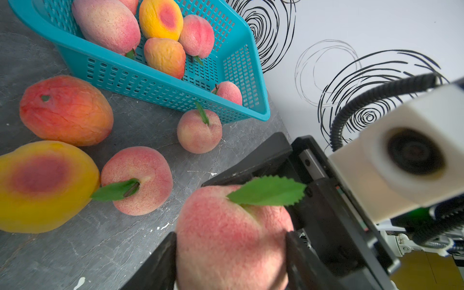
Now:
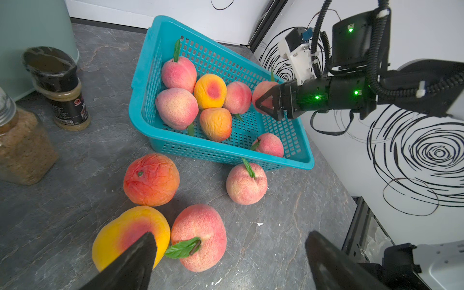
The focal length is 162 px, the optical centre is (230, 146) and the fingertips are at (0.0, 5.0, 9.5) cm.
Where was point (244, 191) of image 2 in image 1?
[196, 137]
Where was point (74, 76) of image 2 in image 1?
out of view
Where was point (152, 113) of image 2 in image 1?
[67, 25]
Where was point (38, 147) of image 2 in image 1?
out of view
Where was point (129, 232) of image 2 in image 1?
[27, 168]
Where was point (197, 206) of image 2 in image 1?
[136, 147]
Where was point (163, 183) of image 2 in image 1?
[85, 114]
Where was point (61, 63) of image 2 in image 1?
out of view
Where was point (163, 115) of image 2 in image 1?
[85, 30]
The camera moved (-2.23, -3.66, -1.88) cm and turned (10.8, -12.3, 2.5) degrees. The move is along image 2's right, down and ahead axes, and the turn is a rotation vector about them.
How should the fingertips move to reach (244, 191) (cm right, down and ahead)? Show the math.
Same point in image 1: (196, 137)
Lens distortion: small, but non-square pixels can throw off triangulation
Depth by eye ≈ 28.1 cm
Right of the camera ≈ 2.5 cm
Down from the camera ≈ 7.3 cm
From the fingertips = (right, down, depth) − fingertips = (2.5, 7.3, 28.1) − (0.0, 5.0, 9.5) = (2.5, 2.3, 18.6) cm
Between the fingers? no
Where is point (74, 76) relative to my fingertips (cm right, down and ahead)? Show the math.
Same point in image 1: out of view, so can't triangulate
Depth by eye ≈ 18.8 cm
Right of the camera ≈ -18.1 cm
Down from the camera ≈ -7.7 cm
From the fingertips = (right, down, depth) − fingertips = (-18.1, -7.7, 18.8) − (0.0, 5.0, 9.5) = (-18.1, -12.7, 9.3) cm
Between the fingers? no
